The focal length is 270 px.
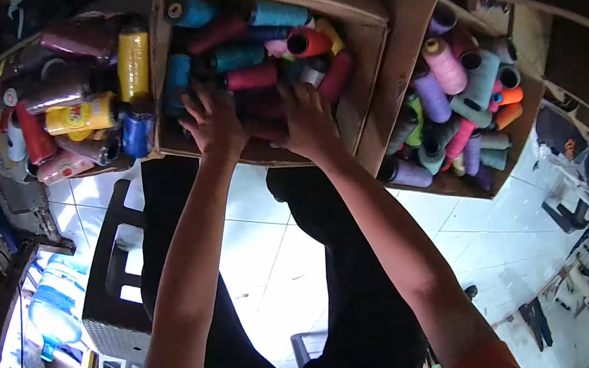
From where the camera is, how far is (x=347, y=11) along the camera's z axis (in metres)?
0.343

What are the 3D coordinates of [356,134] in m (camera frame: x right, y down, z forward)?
(0.115, -0.091, 0.477)

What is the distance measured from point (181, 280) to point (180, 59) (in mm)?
373

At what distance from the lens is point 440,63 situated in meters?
0.343

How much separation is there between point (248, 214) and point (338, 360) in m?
0.614

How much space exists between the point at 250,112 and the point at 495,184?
0.651 meters

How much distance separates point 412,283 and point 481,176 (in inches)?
20.57

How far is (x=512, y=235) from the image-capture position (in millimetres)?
1776

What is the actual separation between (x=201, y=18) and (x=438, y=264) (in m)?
0.480

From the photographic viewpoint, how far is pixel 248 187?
867mm

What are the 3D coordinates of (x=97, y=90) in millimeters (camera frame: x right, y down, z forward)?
(-251, -127, 261)

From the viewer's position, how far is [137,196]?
26.61 inches

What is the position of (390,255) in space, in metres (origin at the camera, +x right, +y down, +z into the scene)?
(0.113, 0.082, 0.292)

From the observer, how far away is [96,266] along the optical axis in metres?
0.491

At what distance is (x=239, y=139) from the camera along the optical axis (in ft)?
1.312

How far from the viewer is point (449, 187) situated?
0.558 meters

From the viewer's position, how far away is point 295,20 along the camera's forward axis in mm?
388
